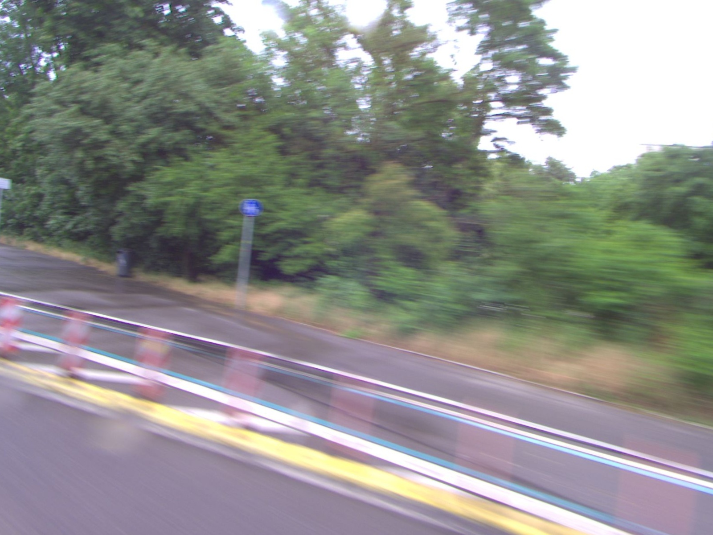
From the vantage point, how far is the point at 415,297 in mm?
9809

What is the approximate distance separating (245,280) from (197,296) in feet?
5.34

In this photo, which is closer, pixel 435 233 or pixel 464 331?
pixel 464 331

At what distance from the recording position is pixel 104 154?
1311 cm

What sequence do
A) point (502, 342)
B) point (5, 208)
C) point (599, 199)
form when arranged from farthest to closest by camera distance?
point (5, 208)
point (599, 199)
point (502, 342)

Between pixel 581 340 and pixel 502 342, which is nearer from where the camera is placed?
pixel 581 340

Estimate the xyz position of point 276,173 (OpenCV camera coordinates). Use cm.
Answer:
(-229, -258, 1284)

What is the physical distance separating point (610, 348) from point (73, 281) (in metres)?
14.4

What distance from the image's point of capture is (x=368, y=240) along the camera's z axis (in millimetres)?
12469

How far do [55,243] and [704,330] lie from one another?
29433mm

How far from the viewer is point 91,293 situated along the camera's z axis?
11454 millimetres

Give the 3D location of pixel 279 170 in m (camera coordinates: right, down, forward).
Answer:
(-2.22, -2.71, 13.01)

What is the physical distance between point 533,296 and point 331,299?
4.77 meters

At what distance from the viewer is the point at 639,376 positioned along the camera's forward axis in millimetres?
6049

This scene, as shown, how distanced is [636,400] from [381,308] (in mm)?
5562

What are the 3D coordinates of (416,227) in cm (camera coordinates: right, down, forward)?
(154, -98, 1107)

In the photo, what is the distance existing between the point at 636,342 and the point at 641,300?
2.53 ft

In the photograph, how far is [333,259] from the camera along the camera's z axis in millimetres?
12204

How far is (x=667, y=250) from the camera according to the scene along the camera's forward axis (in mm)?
8558

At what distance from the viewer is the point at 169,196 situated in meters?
13.7

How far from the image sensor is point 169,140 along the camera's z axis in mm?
14520

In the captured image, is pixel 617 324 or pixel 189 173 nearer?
pixel 617 324

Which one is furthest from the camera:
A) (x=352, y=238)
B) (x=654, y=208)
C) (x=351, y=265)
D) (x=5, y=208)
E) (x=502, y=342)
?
(x=5, y=208)
